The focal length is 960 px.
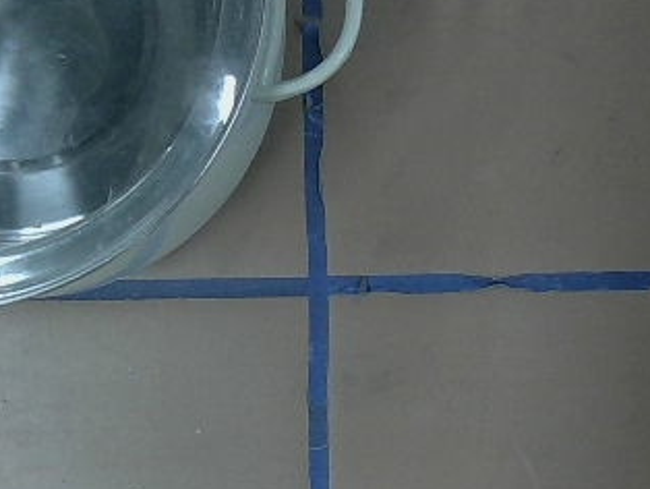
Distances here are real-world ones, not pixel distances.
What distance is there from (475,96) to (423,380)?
0.483 ft

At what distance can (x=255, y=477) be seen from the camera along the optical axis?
1.616 ft

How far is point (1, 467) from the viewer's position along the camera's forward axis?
0.491 metres

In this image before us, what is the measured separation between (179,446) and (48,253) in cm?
16.7

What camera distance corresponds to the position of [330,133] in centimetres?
48.9

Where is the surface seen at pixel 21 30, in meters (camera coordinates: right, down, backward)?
(-0.129, -0.091, -0.418)

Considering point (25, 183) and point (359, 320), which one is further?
point (359, 320)

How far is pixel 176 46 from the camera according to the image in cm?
44.3

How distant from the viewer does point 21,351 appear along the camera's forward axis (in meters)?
0.490

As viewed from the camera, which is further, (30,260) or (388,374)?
(388,374)

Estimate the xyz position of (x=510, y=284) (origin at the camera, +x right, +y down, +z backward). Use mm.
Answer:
(96, 21, -492)

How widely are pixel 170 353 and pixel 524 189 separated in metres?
0.200

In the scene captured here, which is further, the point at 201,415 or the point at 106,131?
the point at 201,415

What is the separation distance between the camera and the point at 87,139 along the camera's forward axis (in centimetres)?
43.6

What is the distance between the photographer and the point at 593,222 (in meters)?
0.492

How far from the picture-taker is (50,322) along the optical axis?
1.606 feet

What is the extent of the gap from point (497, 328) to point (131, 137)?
0.206 m

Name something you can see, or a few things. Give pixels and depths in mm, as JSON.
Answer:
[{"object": "pot", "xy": [183, 214], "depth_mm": 386}]
